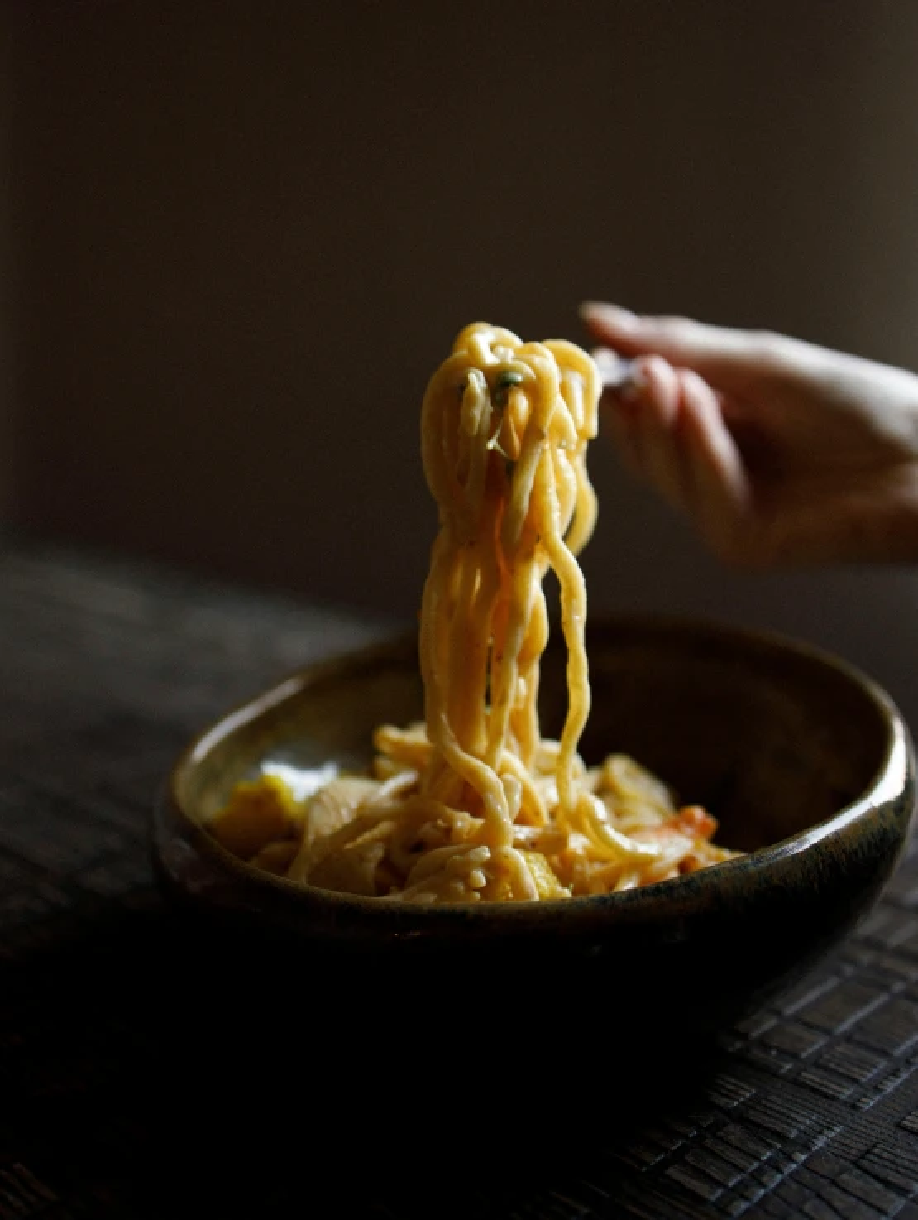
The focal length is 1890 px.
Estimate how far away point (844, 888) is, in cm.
37.9
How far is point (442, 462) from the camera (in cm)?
42.4
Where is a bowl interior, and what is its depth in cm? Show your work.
Position in the image: (642, 709)
Endpoints: (205, 734), (890, 724)
Size in the image = sqrt((890 - 205)^2 + (734 - 724)^2) = 685 px
Actual size: about 17.5 cm
Depth = focal length * actual size / size in the image = 1890 * 17.5 / 685 = 48.3 cm
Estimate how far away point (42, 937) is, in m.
0.45
